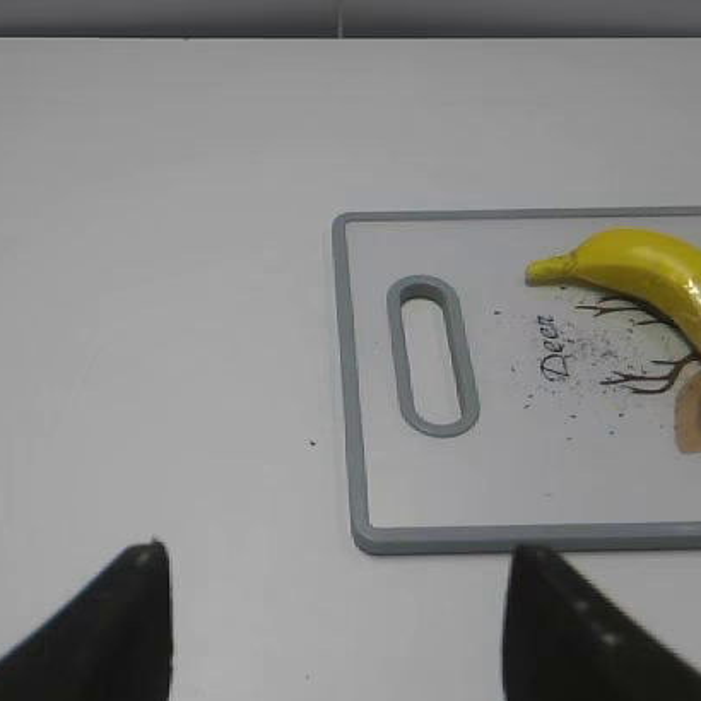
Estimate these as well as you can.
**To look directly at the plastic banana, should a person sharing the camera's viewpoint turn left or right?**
right

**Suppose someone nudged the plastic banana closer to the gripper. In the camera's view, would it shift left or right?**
left

